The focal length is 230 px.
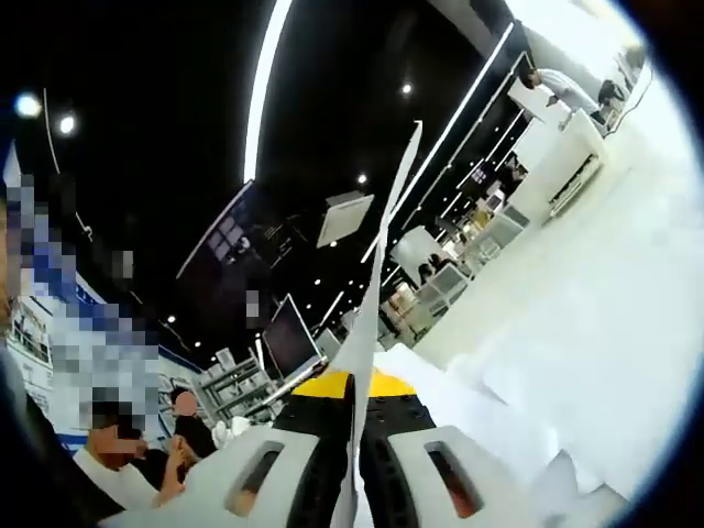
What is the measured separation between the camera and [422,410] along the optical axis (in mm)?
71

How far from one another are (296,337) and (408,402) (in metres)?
0.716

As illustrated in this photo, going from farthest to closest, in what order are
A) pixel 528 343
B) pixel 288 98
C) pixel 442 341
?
pixel 288 98 → pixel 442 341 → pixel 528 343

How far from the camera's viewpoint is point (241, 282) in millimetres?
827

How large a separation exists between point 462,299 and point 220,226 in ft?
3.181

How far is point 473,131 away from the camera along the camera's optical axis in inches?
160.21

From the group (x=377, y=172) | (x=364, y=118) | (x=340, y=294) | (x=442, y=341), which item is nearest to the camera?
(x=442, y=341)

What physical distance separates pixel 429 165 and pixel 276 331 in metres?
4.728

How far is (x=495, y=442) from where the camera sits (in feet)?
0.331

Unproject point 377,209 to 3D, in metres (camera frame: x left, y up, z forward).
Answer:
(-0.502, 1.162, 4.545)

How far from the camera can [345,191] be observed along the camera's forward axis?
11.589 ft

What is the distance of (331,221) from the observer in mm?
3373

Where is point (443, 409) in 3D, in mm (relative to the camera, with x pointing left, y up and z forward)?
(-96, -151, 198)

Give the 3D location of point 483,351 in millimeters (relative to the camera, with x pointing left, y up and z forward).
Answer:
(-177, -114, 264)

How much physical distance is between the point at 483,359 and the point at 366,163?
11.425ft

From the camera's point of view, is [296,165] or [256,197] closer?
[256,197]

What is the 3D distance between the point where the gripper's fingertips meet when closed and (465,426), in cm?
11.9

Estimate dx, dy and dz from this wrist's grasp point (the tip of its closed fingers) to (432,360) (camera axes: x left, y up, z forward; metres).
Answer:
(-0.146, -0.127, 0.283)

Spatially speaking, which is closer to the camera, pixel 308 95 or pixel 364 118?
pixel 308 95

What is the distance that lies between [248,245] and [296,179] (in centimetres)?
221.2

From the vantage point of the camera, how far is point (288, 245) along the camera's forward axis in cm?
80.7

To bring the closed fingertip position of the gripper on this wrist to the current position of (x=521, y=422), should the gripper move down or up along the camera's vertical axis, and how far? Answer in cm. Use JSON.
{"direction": "down", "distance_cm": 5.0}

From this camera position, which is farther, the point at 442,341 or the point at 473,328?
the point at 442,341

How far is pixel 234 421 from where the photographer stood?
0.765 feet

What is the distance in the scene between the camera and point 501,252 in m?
0.906

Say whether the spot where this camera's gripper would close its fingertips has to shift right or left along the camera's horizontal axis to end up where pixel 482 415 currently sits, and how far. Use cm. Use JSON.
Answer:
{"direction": "right", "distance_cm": 9.8}

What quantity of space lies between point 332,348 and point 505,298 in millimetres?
3761
